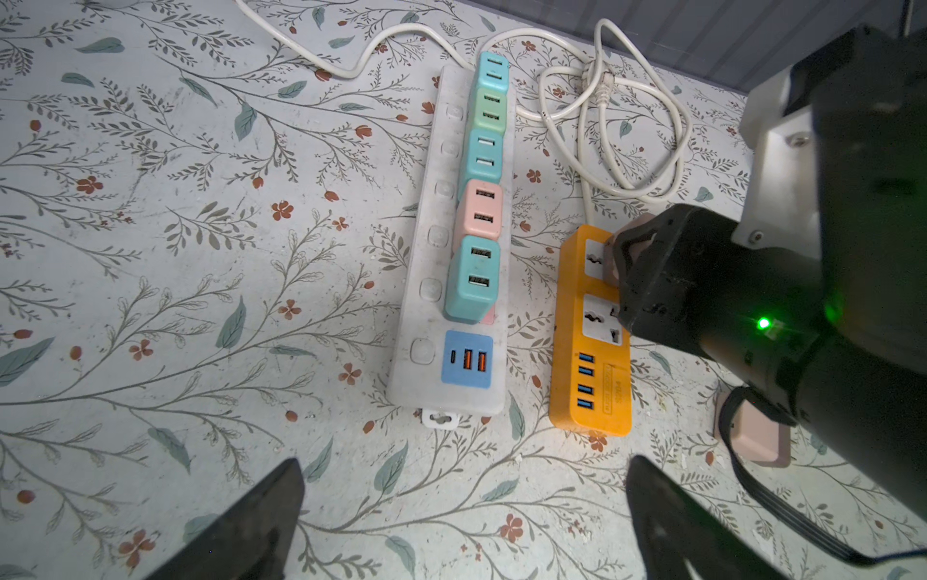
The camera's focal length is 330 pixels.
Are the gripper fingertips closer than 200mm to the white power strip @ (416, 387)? Yes
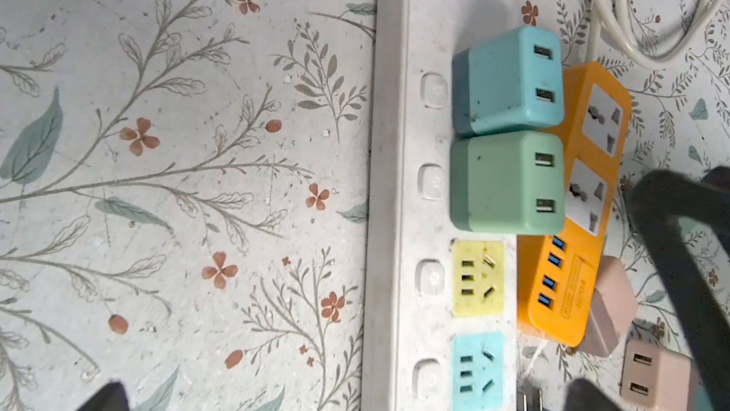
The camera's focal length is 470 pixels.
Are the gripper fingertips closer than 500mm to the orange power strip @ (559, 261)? Yes
